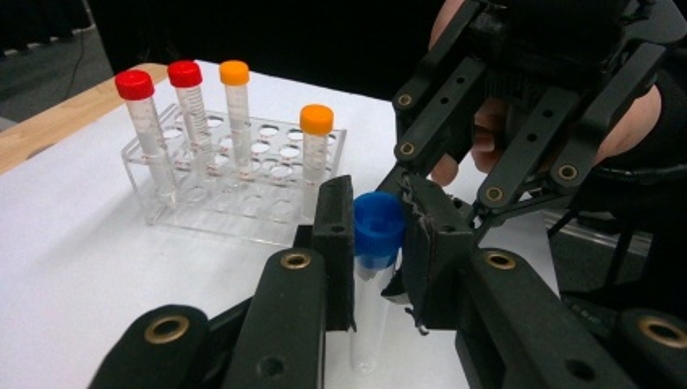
Operator: What distance separates the spot at (115, 51) from the camera? I need it in centimeters. A rough figure will do. Spell it out.
Robot: one hundred twenty-nine centimetres
Operator: Find the depth of the spot at (38, 49). I need it in centimeters. A rough figure will do. Spell it out.
Robot: one hundred ninety centimetres
Operator: Say which is more distant from the camera: the spot at (83, 357) or the spot at (243, 119).
Robot: the spot at (243, 119)
Operator: Please determine whether the spot at (473, 28) is closer to the camera than the spot at (264, 128). Return a boolean.
Robot: true
Operator: Compute the depth of the spot at (89, 235) in camera coordinates. I need it in centimeters. A rough figure will do. Spell it out.
Robot: twenty-eight centimetres
